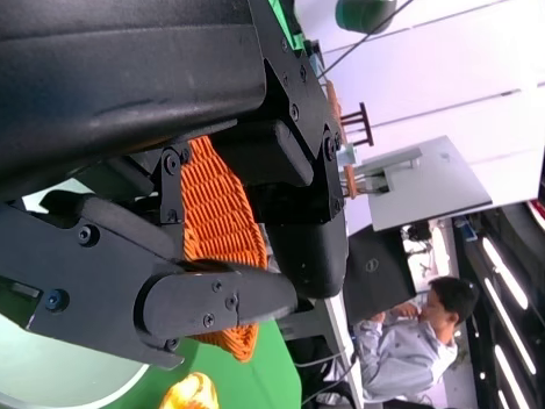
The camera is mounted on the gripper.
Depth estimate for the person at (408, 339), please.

Close to 196 centimeters.

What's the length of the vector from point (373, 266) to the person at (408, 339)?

Roughly 66 centimeters in a straight line.

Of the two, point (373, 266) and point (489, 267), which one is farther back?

Point (489, 267), I'd say.

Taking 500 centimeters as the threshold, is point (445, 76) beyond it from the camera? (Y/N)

N

